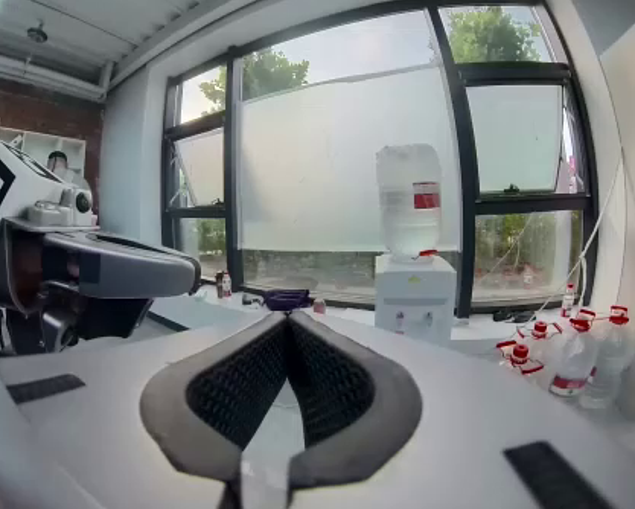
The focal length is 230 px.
Prompt: Say which is more distant from the camera: pixel (201, 162) or pixel (351, 93).
Response: pixel (201, 162)

Prompt: Say which is more distant from the camera: pixel (154, 325) or pixel (233, 41).
Response: pixel (154, 325)

Prompt: How far does pixel (303, 290) lie from the point of view of this shot, in meters? Roughly is fine. Number only.
Response: 1.7

Prompt: distance from camera to pixel (343, 272), in meters? Roughly is fine. Number only.
Response: 1.7

Prompt: From the camera, how far is pixel (315, 247), in meters? Roughly is fine. Number only.
Response: 1.7

Prompt: I want to know how far pixel (233, 41) is from pixel (351, 93). In meters, please. Roughly is fine. Number only.
Response: 1.2

